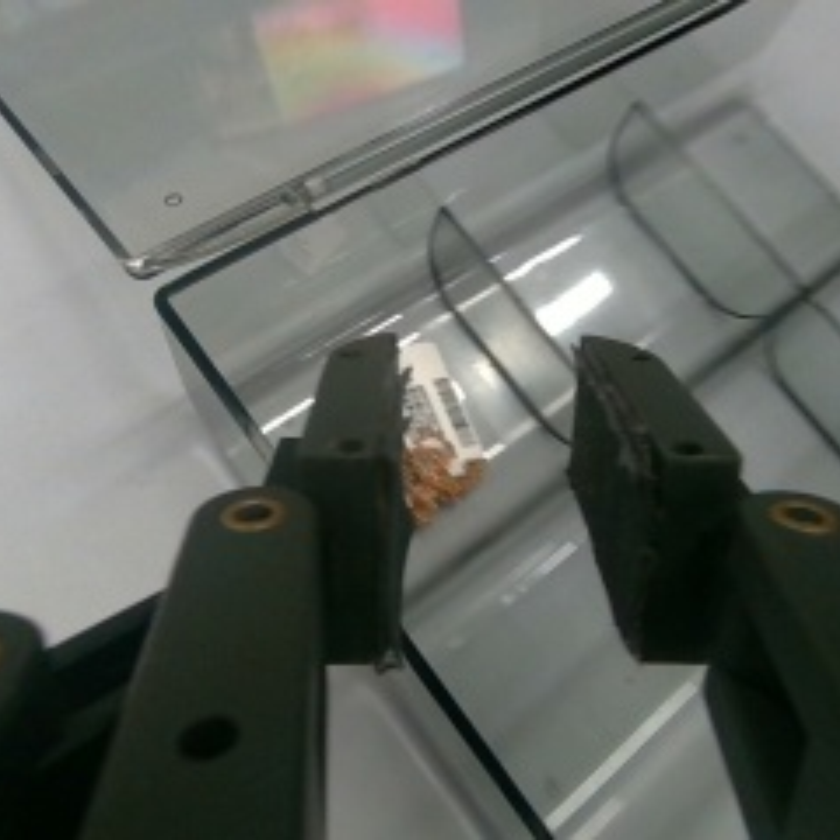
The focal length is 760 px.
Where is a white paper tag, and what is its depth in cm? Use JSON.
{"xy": [435, 411], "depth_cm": 16.6}
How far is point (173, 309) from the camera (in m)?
0.12
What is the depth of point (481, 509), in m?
0.16
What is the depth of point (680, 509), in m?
0.08
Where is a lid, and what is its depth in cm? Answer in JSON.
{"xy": [208, 113], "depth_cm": 16.9}
